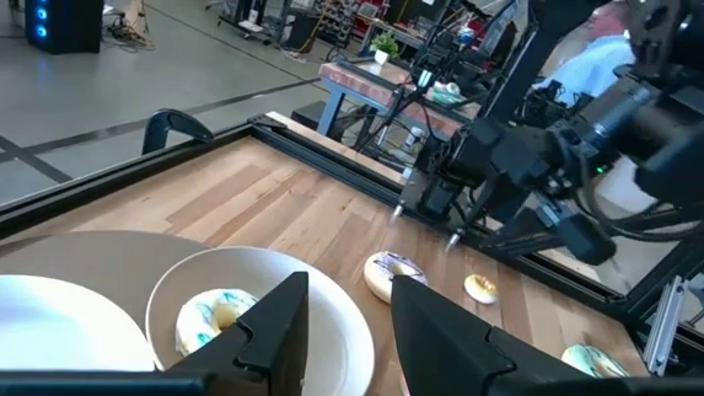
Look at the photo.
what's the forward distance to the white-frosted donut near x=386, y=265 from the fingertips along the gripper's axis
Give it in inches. 14.5 in
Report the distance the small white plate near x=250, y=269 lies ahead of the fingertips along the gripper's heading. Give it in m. 0.280 m
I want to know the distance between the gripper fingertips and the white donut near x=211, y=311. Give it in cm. 24.4 cm
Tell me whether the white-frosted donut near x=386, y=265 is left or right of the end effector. right
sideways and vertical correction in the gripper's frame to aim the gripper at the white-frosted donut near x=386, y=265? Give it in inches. right 2.8 in, then down 6.5 in
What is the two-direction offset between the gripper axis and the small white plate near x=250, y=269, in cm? left 8.7 cm, then down 13.0 cm
